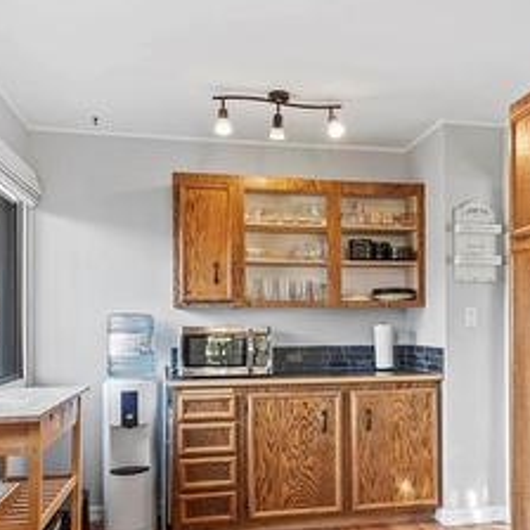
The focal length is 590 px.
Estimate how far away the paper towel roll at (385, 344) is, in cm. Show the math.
Opposite edges: (383, 323), (383, 371)
Actual span ≈ 32.7 cm
Apparent span = 371 − 323 = 48 px
Distance from the camera = focal length × actual span ÷ apparent span = 590 × 32.7 ÷ 48 = 401.9 cm
